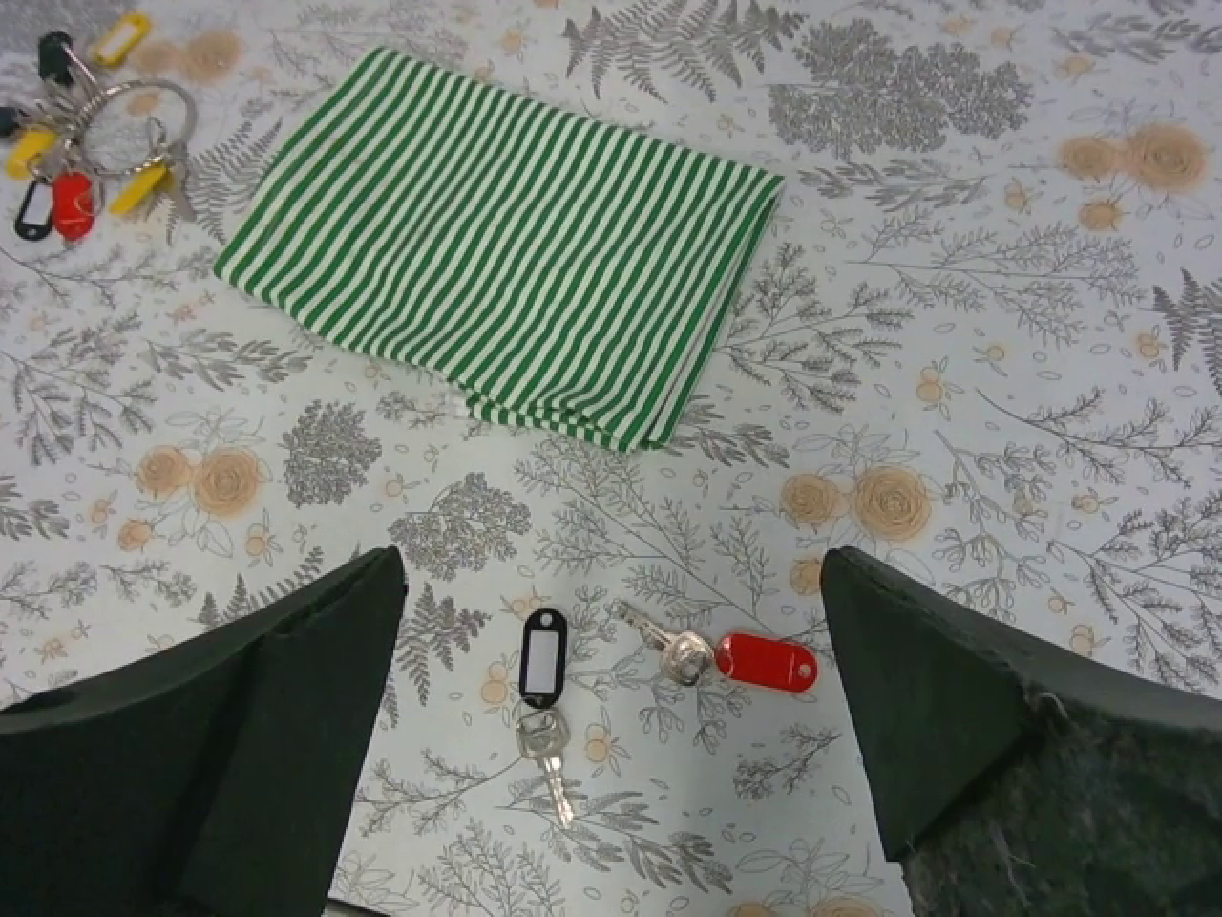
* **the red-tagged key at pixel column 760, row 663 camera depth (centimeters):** 35.8
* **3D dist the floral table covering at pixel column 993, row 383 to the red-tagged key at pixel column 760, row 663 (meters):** 0.194
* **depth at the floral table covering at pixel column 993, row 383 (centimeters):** 39.3
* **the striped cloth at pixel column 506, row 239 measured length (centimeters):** 27.2
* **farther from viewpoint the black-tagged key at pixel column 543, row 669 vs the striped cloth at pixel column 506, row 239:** striped cloth
